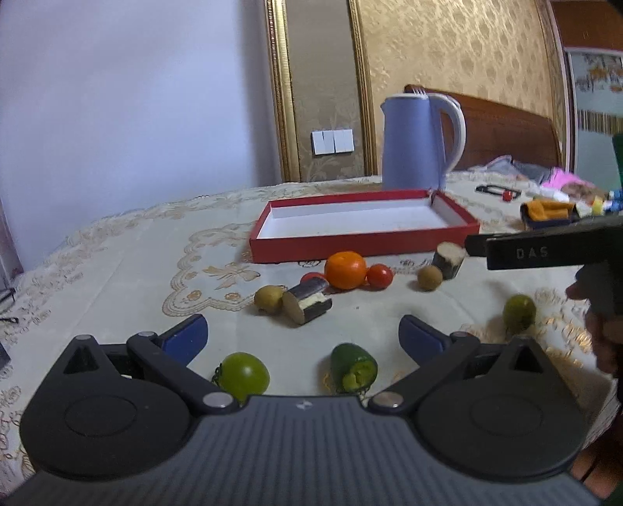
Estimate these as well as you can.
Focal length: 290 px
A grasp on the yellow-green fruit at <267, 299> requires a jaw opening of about 2.6 centimeters.
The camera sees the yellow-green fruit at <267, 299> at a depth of 26.3 centimeters.
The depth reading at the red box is 46.6 centimeters.
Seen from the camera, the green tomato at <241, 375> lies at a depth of 17.0 centimeters.
